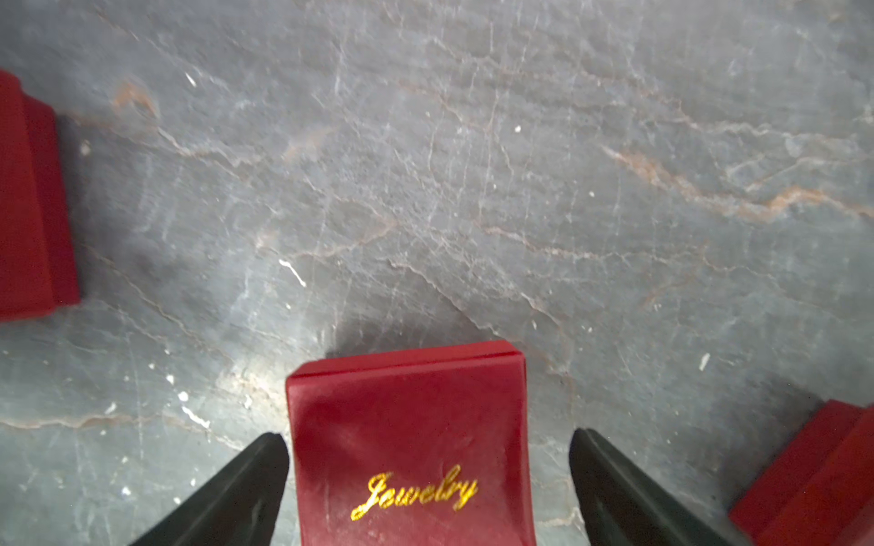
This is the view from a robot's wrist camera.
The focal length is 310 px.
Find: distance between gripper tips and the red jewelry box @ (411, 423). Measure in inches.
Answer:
0.5 in
